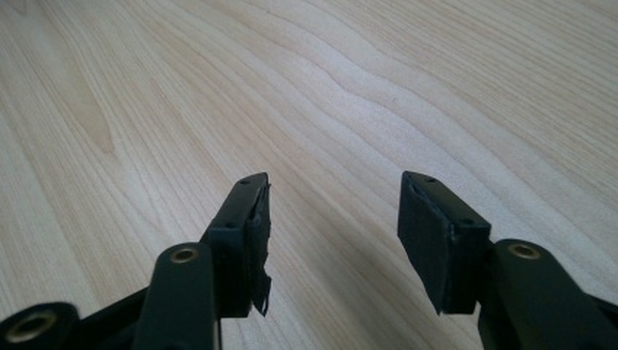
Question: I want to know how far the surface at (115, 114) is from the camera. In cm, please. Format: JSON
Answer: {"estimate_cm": 16.9}

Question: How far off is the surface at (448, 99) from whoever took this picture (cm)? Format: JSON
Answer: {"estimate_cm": 14.2}

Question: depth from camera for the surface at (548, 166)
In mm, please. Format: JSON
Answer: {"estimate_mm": 125}

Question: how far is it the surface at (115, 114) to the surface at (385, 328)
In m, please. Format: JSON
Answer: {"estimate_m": 0.168}

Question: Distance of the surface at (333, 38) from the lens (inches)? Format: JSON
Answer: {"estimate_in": 6.5}

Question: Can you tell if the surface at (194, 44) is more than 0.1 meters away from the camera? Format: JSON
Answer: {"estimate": true}

